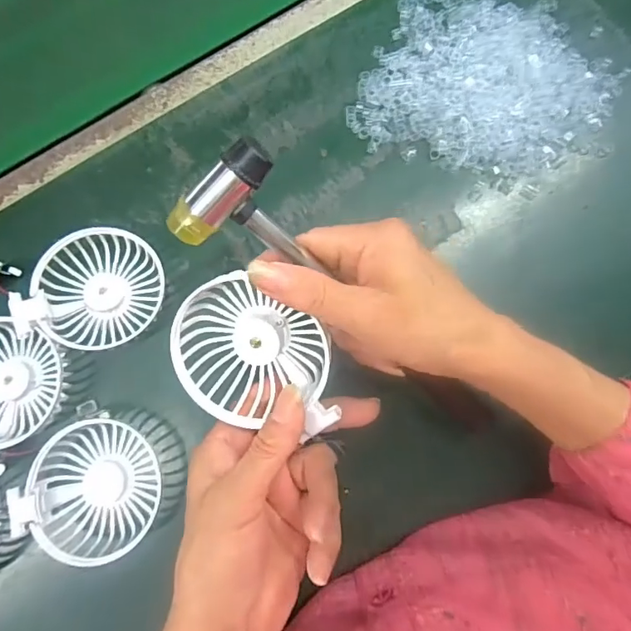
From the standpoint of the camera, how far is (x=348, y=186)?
1.285 feet

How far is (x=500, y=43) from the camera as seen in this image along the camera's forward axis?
1.263ft

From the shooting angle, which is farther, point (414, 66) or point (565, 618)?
point (414, 66)

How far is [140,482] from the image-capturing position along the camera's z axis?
37.5 centimetres

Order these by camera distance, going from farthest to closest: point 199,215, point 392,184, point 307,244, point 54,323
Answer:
1. point 392,184
2. point 54,323
3. point 307,244
4. point 199,215

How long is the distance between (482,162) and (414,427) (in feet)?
0.71

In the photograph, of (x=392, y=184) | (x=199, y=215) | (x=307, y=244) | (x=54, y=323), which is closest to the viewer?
(x=199, y=215)

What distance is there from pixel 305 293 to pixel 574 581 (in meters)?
0.20

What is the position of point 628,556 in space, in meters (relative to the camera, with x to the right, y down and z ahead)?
(0.163, 0.122, 0.276)

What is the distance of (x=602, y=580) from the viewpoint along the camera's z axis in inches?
10.75

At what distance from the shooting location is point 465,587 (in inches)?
11.43

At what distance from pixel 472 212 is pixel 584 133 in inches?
4.70

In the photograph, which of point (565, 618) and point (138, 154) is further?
point (138, 154)

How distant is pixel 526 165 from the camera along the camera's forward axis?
38.5cm

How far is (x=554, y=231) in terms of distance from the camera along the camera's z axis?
0.40 m

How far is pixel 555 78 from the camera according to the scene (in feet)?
1.27

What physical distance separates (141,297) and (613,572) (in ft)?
1.13

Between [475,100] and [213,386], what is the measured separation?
0.30 meters

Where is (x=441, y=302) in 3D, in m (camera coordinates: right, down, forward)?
(0.061, -0.009, 0.240)

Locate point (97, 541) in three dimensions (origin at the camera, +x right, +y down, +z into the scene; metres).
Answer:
(-0.152, 0.153, 0.361)

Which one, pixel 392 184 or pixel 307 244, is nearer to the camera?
pixel 307 244

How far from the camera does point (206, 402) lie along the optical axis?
291 millimetres

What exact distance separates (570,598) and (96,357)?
33.5 cm
